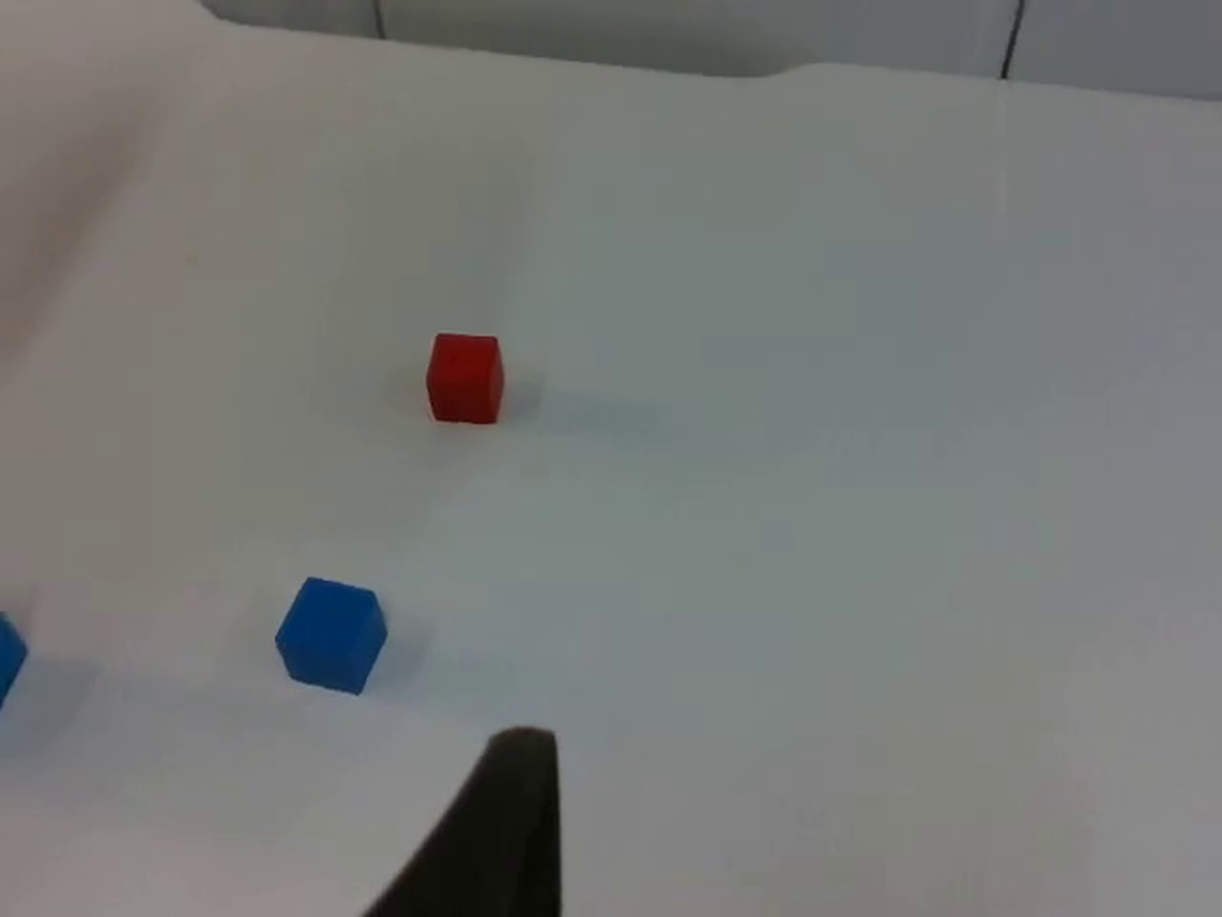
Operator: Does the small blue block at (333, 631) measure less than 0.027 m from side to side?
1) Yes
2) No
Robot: 2)
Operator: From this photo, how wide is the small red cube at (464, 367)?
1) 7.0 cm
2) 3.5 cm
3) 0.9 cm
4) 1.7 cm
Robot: 2)
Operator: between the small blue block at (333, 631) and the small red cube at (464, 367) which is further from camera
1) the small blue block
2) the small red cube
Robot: 2)
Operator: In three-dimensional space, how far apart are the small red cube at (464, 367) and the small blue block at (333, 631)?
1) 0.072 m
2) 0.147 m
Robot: 2)
